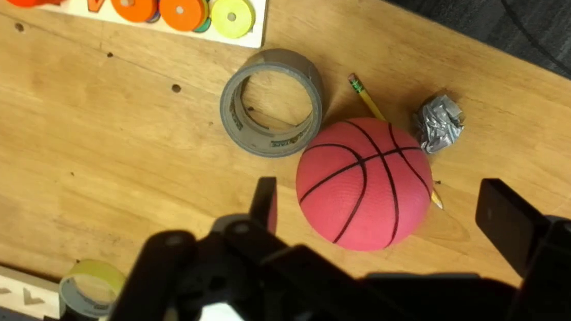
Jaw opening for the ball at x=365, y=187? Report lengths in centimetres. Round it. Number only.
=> 11
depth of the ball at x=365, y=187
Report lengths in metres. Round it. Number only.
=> 0.28
